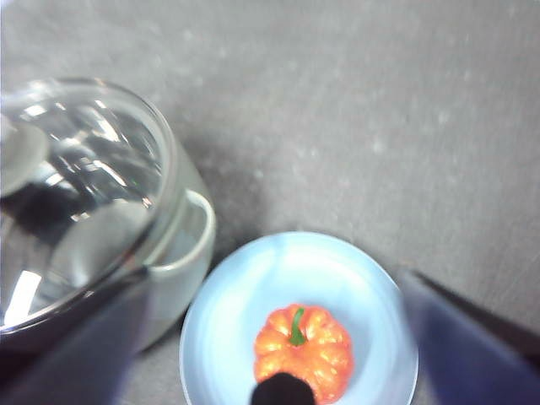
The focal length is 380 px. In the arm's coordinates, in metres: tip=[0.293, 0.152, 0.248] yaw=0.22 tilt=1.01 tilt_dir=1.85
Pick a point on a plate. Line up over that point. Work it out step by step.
Plate: pixel (245, 295)
Spot straight below the gripper: (296, 383)
Gap right in the image ≈ -0.048 m
Gap up in the image ≈ 0.088 m
Image right, in the arm's axes = (cos(yaw), sin(yaw)) = (cos(0.22), sin(0.22)) = (0.976, 0.218)
Image up, in the arm's axes = (-sin(yaw), cos(yaw)) = (-0.218, 0.976)
Move = gap right · image right + gap up · image up = -0.048 · (0.976, 0.218) + 0.088 · (-0.218, 0.976) = (-0.066, 0.075) m
Target = tip + move = (0.293, 0.152) + (-0.066, 0.075) = (0.227, 0.227) m
Distance to move = √((-0.066)² + 0.075²) = 0.100 m
Lined up to begin with (within 0.02 m)? 0.100 ≥ 0.02, so no
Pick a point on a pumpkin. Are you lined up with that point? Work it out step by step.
Pumpkin: pixel (303, 349)
Spot straight below the gripper: (296, 383)
Gap right in the image ≈ 0.006 m
Gap up in the image ≈ 0.022 m
Image right, in the arm's axes = (cos(yaw), sin(yaw)) = (cos(0.22), sin(0.22)) = (0.976, 0.218)
Image up, in the arm's axes = (-sin(yaw), cos(yaw)) = (-0.218, 0.976)
Move = gap right · image right + gap up · image up = 0.006 · (0.976, 0.218) + 0.022 · (-0.218, 0.976) = (0.001, 0.023) m
Target = tip + move = (0.293, 0.152) + (0.001, 0.023) = (0.294, 0.175) m
Distance to move = √(0.001² + 0.023²) = 0.023 m
Lined up (within 0.02 m)? 0.023 ≥ 0.02, so no
